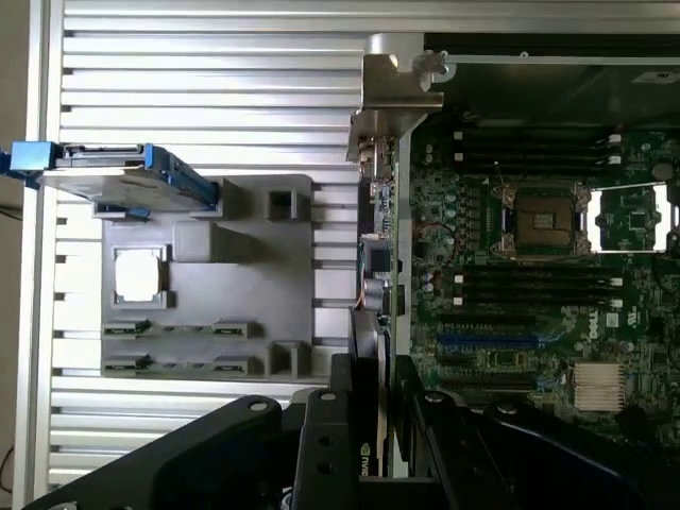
Q: From this view, does the CPU socket at (542, 215) appear wider than 6 centimetres?
A. Yes
B. No
A: A.
Q: Picture the camera frozen in place: which way must the CPU socket at (542, 215) move to reach the horizontal centre of the image?
A. left
B. right
A: A.
Q: Where the CPU socket at (542, 215) currently is, that's where the motherboard at (546, 271) should go; what's the move in the camera's left/right, up/down and forward/back directions?
A. 0 centimetres to the left; 5 centimetres up; 0 centimetres forward
B. 0 centimetres to the left; 5 centimetres down; 0 centimetres forward
A: A.
